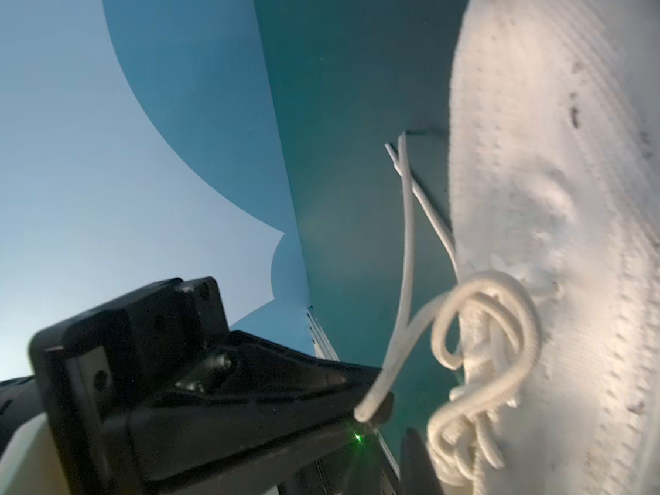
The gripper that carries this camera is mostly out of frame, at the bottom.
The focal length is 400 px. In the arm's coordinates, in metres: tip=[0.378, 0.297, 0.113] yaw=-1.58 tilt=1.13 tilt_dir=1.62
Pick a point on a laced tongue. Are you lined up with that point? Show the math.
Laced tongue: at (491, 296)
Spot straight below the gripper: (578, 355)
Gap right in the image ≈ -0.022 m
Gap up in the image ≈ 0.011 m
Image right, in the arm's axes = (cos(yaw), sin(yaw)) = (cos(-1.58), sin(-1.58)) = (-0.009, -1.000)
Image up, in the arm's axes = (-sin(yaw), cos(yaw)) = (1.000, -0.009)
Move = gap right × image right + gap up × image up = -0.022 × (-0.009, -1.000) + 0.011 × (1.000, -0.009) = (0.011, 0.022) m
Goal = tip + move = (0.378, 0.297) + (0.011, 0.022) = (0.389, 0.319) m
Distance to move = √(0.011² + 0.022²) = 0.025 m
Lined up (within 0.02 m)? 0.025 ≥ 0.02, so no
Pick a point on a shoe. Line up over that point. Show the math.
Shoe: at (608, 201)
Spot straight below the gripper: (578, 355)
Gap right in the image ≈ -0.005 m, ignoring height (the point only appears right of the landing spot because of the viewpoint)
Gap up in the image ≈ 0.046 m
Image right, in the arm's axes = (cos(yaw), sin(yaw)) = (cos(-1.58), sin(-1.58)) = (-0.009, -1.000)
Image up, in the arm's axes = (-sin(yaw), cos(yaw)) = (1.000, -0.009)
Move = gap right × image right + gap up × image up = -0.005 × (-0.009, -1.000) + 0.046 × (1.000, -0.009) = (0.046, 0.005) m
Goal = tip + move = (0.378, 0.297) + (0.046, 0.005) = (0.424, 0.302) m
Distance to move = √(0.046² + 0.005²) = 0.046 m
Lined up to begin with (within 0.02 m)? 0.046 ≥ 0.02, so no
